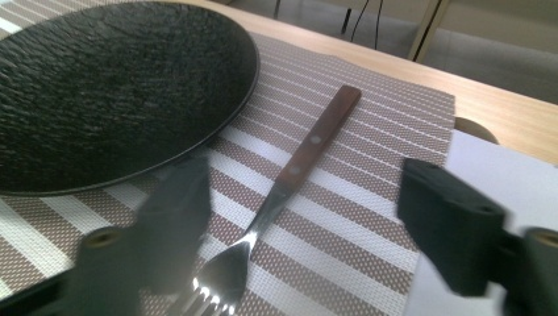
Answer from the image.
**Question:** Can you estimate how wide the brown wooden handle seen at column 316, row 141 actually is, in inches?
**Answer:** approximately 0.6 inches

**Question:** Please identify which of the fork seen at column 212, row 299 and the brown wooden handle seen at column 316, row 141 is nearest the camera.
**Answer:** the fork

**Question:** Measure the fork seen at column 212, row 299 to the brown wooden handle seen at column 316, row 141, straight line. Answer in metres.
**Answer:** approximately 0.104 metres

